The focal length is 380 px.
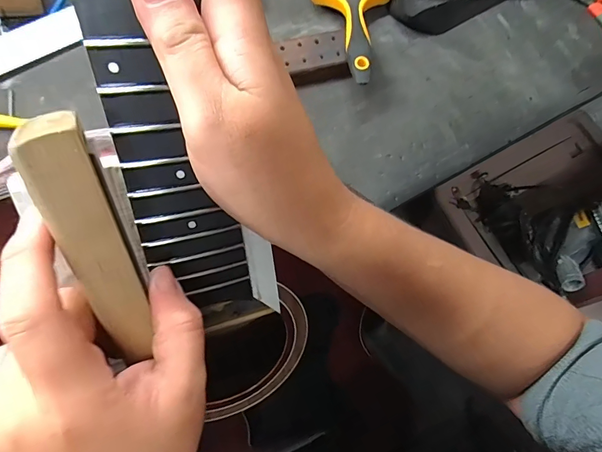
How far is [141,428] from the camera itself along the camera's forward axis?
184mm

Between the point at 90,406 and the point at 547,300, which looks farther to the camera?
the point at 547,300

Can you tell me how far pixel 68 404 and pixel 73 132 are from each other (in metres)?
0.109

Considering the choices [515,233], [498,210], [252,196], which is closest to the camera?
[252,196]

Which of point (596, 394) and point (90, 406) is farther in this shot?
point (596, 394)

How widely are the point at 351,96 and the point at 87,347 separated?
14.89 inches

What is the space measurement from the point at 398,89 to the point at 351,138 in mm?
85

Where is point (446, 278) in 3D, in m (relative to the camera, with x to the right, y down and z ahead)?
(0.095, 0.034, 0.240)

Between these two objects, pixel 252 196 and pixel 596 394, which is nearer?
pixel 252 196

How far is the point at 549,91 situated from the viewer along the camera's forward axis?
444 mm

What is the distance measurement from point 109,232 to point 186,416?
10.1 centimetres

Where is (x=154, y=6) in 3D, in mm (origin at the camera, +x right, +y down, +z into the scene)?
(-59, -90, 168)

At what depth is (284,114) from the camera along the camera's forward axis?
178mm

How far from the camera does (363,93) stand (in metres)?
0.452

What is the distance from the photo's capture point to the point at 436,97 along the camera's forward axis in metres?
0.449

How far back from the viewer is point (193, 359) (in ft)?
0.677

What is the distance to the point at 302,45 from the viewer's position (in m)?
0.459

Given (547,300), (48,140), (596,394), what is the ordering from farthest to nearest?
(547,300) > (596,394) > (48,140)

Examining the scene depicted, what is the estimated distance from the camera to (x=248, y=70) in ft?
0.558

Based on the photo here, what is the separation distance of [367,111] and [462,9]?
19.8cm

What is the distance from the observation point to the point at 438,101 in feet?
1.470

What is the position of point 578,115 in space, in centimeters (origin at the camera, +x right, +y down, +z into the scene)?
(67.0, -26.5, 87.2)

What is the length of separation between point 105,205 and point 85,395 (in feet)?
0.265
